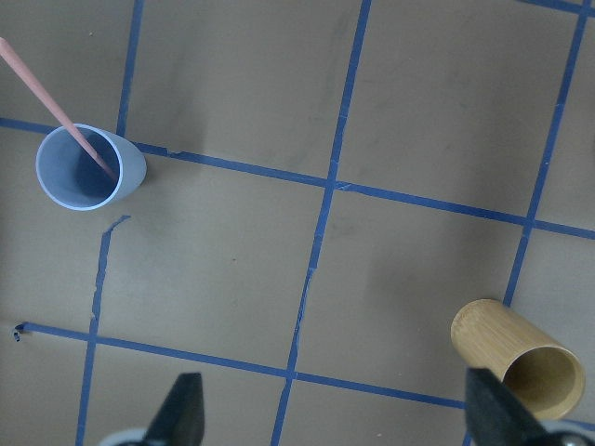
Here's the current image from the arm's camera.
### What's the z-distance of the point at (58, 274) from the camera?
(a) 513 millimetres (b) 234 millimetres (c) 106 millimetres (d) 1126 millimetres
(a) 513 millimetres

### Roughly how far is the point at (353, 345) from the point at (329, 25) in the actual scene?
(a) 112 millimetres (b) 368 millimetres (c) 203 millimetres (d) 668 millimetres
(b) 368 millimetres

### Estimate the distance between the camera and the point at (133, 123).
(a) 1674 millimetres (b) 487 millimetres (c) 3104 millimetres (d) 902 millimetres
(b) 487 millimetres

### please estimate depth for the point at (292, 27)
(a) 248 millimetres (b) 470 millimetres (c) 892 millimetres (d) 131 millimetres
(b) 470 millimetres

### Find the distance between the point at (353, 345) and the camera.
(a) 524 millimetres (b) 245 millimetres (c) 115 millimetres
(a) 524 millimetres

